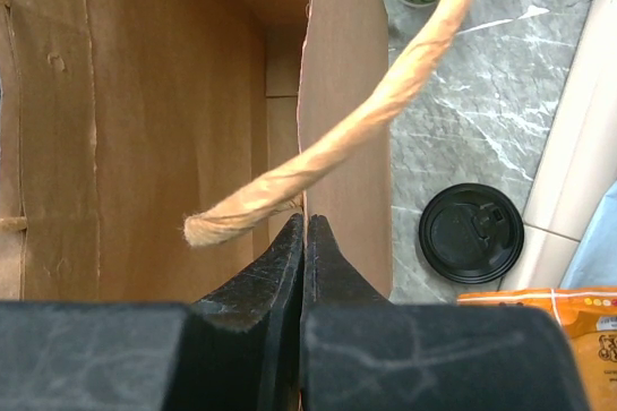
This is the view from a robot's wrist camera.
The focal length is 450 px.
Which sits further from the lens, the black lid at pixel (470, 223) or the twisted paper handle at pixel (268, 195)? The black lid
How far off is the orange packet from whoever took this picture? 14.1 in
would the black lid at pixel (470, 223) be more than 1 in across Yes
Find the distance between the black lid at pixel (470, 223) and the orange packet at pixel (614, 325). 5.4 in
